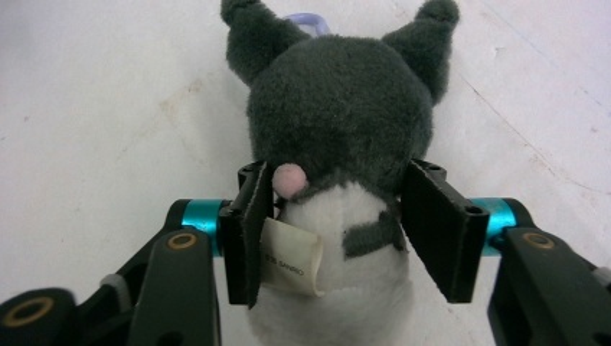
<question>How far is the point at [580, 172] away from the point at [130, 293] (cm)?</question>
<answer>16.1</answer>
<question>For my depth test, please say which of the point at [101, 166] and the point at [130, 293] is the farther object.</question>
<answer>point at [101, 166]</answer>
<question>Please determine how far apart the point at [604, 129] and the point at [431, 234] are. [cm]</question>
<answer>10.9</answer>
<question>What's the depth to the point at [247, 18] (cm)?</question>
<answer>10.9</answer>
